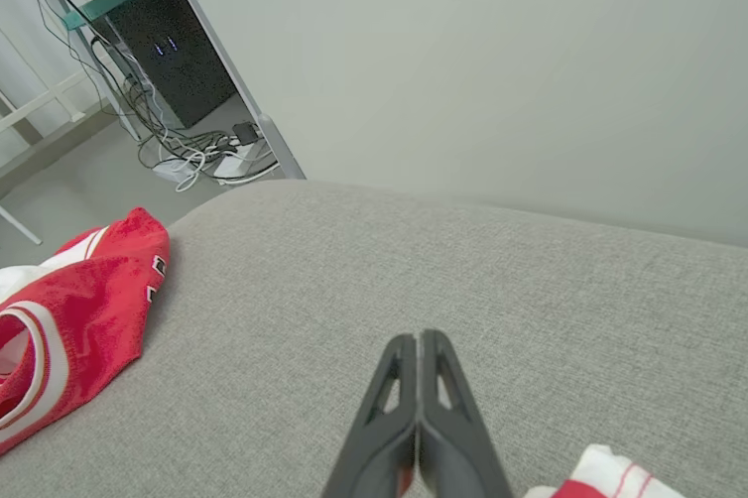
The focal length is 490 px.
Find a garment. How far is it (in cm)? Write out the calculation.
Pixel: (40, 353)
Endpoints: (0, 304), (82, 403)
Apparent span = sqrt((82 - 0)^2 + (403 - 304)^2) = 129 px
True span: about 7.5 cm
Depth = focal length * true span / apparent span = 490 * 7.5 / 129 = 28.5 cm
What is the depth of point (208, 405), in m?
0.260
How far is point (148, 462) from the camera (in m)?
0.242
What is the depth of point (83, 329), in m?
0.307
